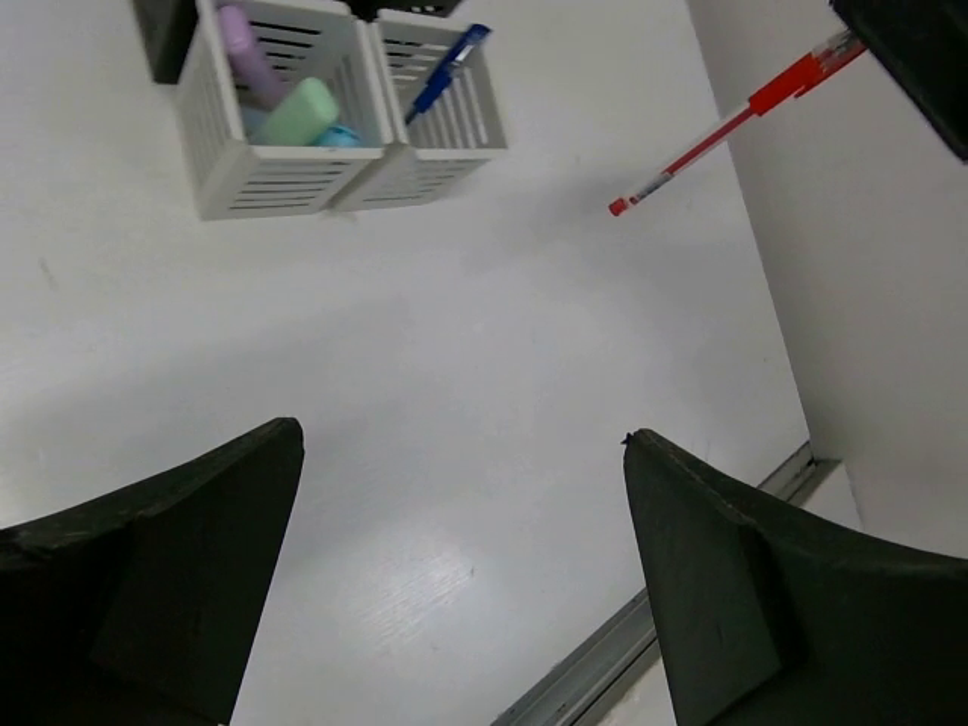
Query: Along the approach vector, what's the offset from the TCP to the blue pen near (439, 82)? Use a full sentence.
Result: In the gripper's forward direction, the gap from the tips to the blue pen near (439, 82) measures 29.1 cm.
Query: Are the gripper and the blue pen near (439, 82) aligned to within 2.7 cm? Write 1 for yes and 0 for no.
Result: 0
Query: Could you estimate how far the red pen near (844, 46) is from the camera? Use a full sentence.
Result: The red pen near (844, 46) is at a depth of 24.8 cm.
Query: lateral offset of the red pen near (844, 46) from the end effector's fingertips. Use a full sentence.
Result: The left-right offset of the red pen near (844, 46) with respect to the end effector is 15.7 cm to the right.
